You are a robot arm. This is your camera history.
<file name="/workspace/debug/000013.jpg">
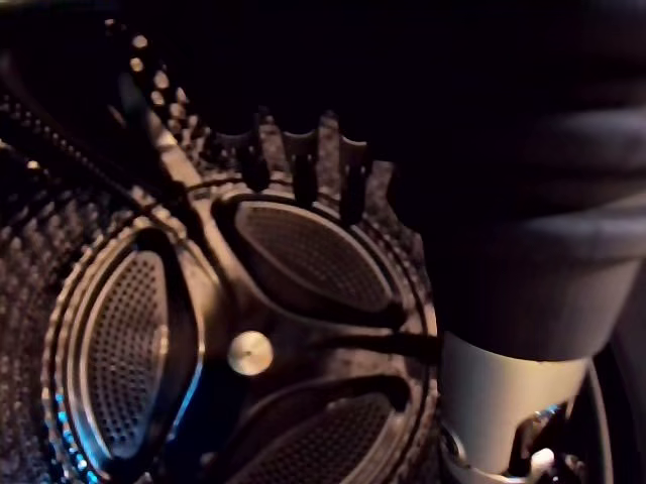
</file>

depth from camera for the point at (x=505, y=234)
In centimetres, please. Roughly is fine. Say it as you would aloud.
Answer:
Seven centimetres
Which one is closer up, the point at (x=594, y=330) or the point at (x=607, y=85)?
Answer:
The point at (x=607, y=85)
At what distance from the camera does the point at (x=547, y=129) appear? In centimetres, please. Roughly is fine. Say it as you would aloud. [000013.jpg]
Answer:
Six centimetres
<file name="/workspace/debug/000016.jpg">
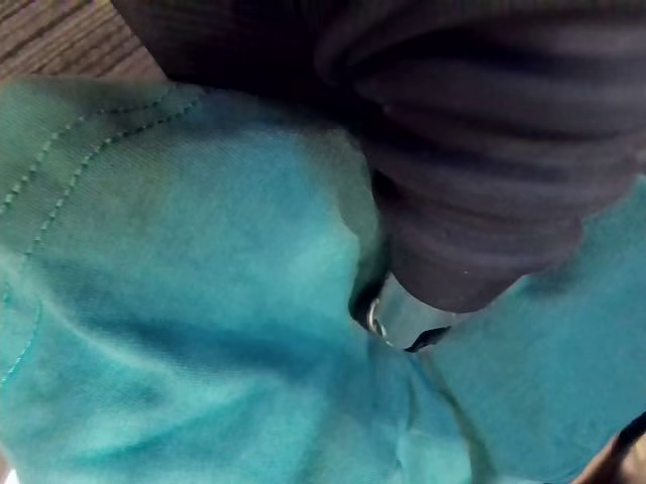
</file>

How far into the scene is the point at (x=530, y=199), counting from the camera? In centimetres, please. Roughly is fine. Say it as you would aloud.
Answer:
Six centimetres
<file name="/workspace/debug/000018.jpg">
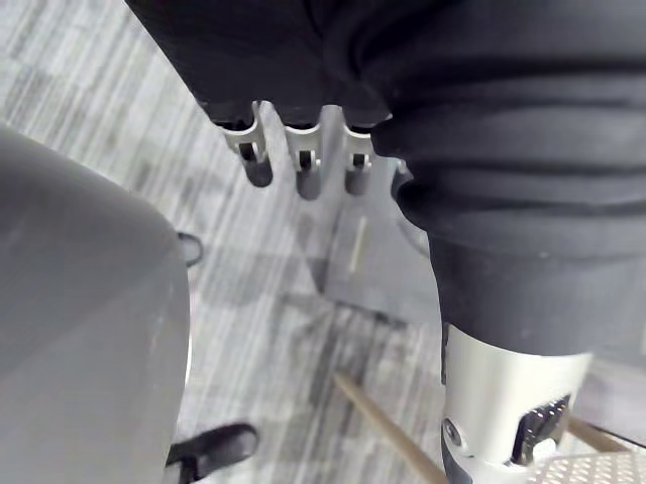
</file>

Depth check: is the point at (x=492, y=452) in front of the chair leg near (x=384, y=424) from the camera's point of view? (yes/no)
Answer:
Yes
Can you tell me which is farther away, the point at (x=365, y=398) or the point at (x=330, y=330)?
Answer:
The point at (x=330, y=330)
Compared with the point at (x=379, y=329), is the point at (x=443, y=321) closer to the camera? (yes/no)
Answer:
Yes
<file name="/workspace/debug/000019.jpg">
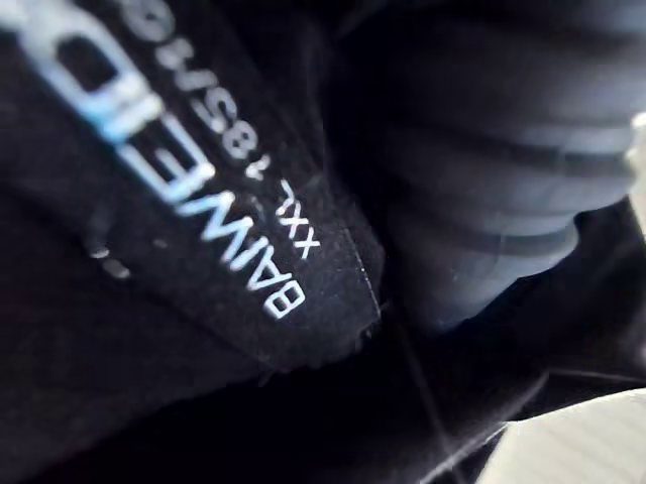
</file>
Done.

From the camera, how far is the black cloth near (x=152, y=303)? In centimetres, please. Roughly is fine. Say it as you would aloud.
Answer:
Five centimetres
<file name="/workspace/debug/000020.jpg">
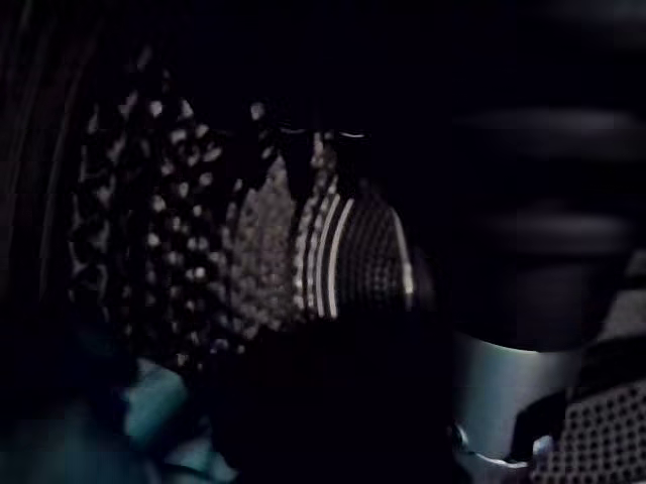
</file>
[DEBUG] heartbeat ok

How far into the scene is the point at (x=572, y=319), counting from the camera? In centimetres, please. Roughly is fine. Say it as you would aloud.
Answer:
Six centimetres
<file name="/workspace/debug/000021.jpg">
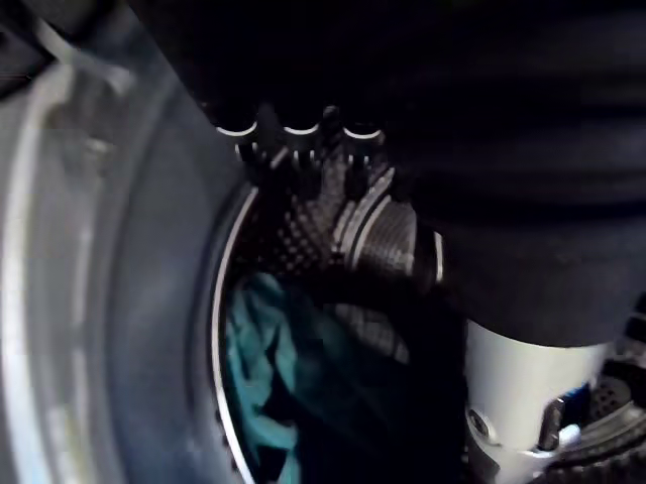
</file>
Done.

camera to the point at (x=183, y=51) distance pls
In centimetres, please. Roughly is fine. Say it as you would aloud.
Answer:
Six centimetres
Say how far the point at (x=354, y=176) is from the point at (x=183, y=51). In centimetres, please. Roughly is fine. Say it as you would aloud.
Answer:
Nine centimetres
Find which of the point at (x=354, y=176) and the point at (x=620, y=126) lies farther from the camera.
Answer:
The point at (x=354, y=176)
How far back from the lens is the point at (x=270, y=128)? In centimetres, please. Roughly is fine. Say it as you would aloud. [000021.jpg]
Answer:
Ten centimetres
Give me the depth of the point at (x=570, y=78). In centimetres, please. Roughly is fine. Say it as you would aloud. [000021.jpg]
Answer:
Four centimetres
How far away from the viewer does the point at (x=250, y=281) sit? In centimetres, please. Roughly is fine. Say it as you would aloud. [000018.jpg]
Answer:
Fifty-nine centimetres
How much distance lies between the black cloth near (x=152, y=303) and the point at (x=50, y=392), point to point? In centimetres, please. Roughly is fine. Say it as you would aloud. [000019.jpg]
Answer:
Two centimetres
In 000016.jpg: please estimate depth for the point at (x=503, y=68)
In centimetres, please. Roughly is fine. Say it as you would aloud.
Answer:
Five centimetres
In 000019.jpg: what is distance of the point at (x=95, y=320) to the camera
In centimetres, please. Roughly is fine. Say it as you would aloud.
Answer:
Five centimetres
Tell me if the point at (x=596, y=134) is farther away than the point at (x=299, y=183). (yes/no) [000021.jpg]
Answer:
No
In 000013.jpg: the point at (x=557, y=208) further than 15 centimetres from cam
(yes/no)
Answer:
No
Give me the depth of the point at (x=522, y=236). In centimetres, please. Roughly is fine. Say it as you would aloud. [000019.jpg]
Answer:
Six centimetres
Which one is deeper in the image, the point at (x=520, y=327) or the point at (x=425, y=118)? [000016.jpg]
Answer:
The point at (x=520, y=327)
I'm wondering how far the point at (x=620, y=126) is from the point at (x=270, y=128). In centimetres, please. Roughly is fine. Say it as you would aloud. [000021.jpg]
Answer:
Nine centimetres
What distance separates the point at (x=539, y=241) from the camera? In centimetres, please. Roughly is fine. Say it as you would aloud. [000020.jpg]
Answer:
Five centimetres
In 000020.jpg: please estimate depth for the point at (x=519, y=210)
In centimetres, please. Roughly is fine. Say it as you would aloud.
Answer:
Five centimetres
